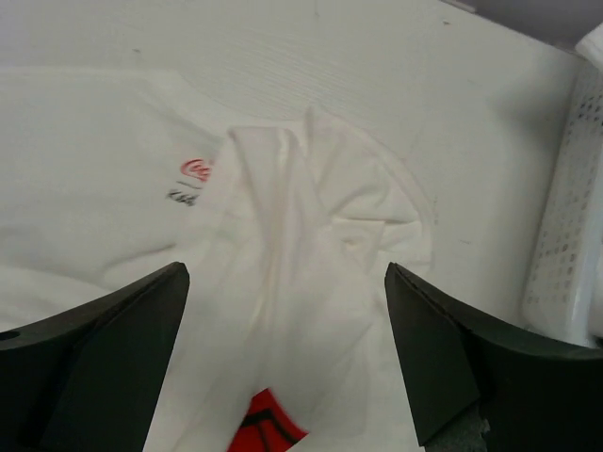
What's the distance from my viewpoint to point (x=26, y=241)? (Unit: mm) Reply in plain English. Answer: Estimated at 296 mm.
Work out how far point (x=506, y=241) is from the camera's viewpoint. (Unit: mm) Reply in plain English. Answer: Close to 347 mm.
I need the depth offset of point (x=330, y=306) relative to point (x=410, y=289), please. (Unit: mm) Reply in plain English. Answer: I'd say 202 mm.
How much distance separates the camera from point (x=403, y=111)? (Unit: mm) Reply in plain English. Answer: The camera is 353 mm from point (x=403, y=111).
How far is point (x=67, y=14) from me, looking through this camera? (Unit: mm) Reply in plain English. Answer: Roughly 329 mm.
Give me the range from the camera to point (x=314, y=121). (Unit: mm) Reply in plain English. Answer: I'd estimate 341 mm.
